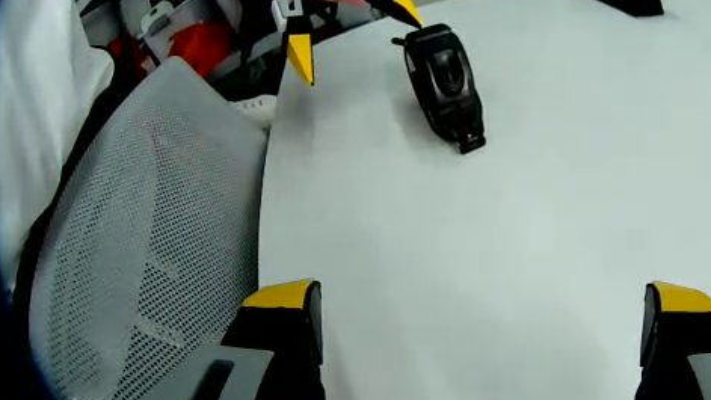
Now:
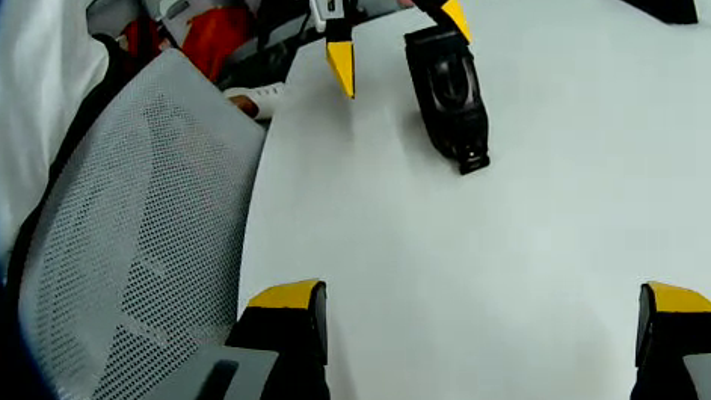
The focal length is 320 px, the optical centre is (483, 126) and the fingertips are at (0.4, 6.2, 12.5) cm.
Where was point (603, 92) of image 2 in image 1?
[580, 80]
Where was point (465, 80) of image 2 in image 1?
[461, 71]
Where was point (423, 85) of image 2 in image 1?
[421, 77]
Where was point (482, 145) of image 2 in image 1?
[478, 126]
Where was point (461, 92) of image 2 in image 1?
[458, 81]
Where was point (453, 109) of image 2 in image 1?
[451, 96]
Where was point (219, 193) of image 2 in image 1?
[229, 196]
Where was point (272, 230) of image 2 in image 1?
[284, 229]
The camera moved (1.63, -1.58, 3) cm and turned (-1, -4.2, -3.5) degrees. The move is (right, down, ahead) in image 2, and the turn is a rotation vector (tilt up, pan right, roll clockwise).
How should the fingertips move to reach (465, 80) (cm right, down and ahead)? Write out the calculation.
Match in image 1: (461, 71)
Lens distortion: small
Without the rotation = (461, 71) rotated by (1, 4.2, 3.5) degrees = (488, 65)
Disparity in x = 488 − 465 = 23 px
Pixels from centre = 488 − 483 = 5 px
Depth = (focal length × move right − pixels from centre × move ahead) / disparity = (320 × 1.63 − 5 × 3) / 23 = (521.6 − 15) / 23 = 506.6 / 23 = 22.0 cm
Right of the camera = (x − centre x) × depth / focal length = (465 − 483) × 22.0 / 320 = -1.2 cm
Down from the camera = (y − centre y) × depth / focal length = (80 − 126) × 22.0 / 320 = -3.2 cm
Offset = (right, down, depth) − fingertips = (-1.2, -3.2, 22.0) − (0.4, 6.2, 12.5) = (-1.6, -9.4, 9.5) cm
Would the fingertips close on that exact spot? no
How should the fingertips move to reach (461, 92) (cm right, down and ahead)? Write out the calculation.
Match in image 1: (458, 81)
Lens distortion: small
Without the rotation = (458, 81) rotated by (1, 4.2, 3.5) degrees = (484, 75)
Disparity in x = 484 − 461 = 23 px
Pixels from centre = 484 − 483 = 1 px
Depth = (focal length × move right − pixels from centre × move ahead) / disparity = (320 × 1.63 − 1 × 3) / 23 = (521.6 − 3) / 23 = 518.6 / 23 = 22.5 cm
Right of the camera = (x − centre x) × depth / focal length = (461 − 483) × 22.5 / 320 = -1.5 cm
Down from the camera = (y − centre y) × depth / focal length = (92 − 126) × 22.5 / 320 = -2.4 cm
Offset = (right, down, depth) − fingertips = (-1.5, -2.4, 22.5) − (0.4, 6.2, 12.5) = (-1.9, -8.6, 10.0) cm
Would the fingertips close on that exact spot? no
